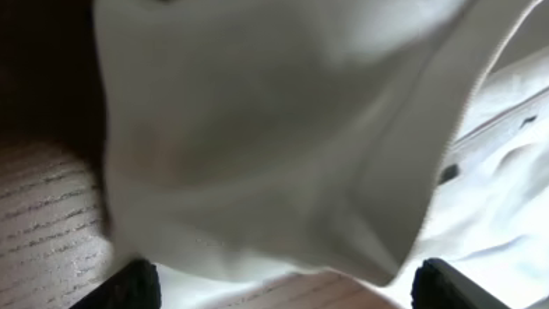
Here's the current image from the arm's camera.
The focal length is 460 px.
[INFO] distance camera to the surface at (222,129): 137 mm.
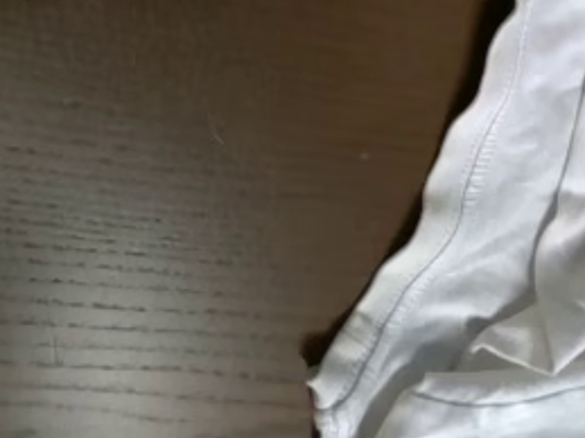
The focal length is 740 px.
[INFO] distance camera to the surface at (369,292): 238 mm.
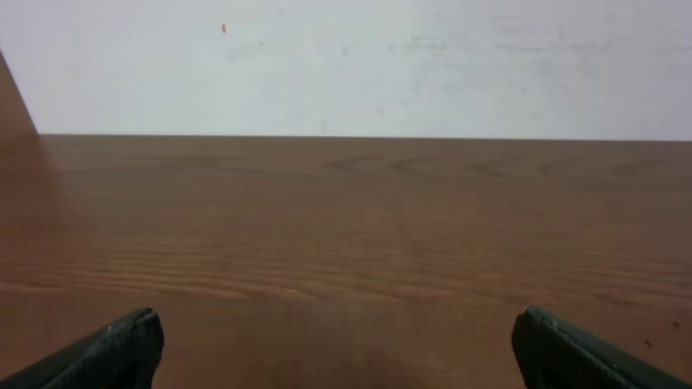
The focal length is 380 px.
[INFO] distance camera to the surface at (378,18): 526 mm.
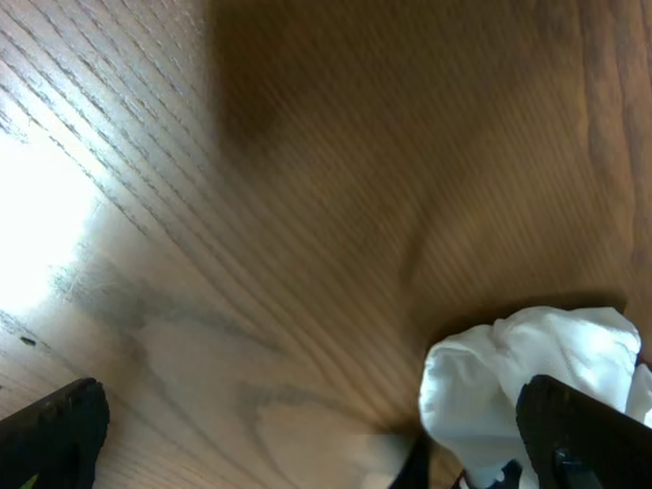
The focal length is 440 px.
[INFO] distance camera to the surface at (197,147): 173 mm.
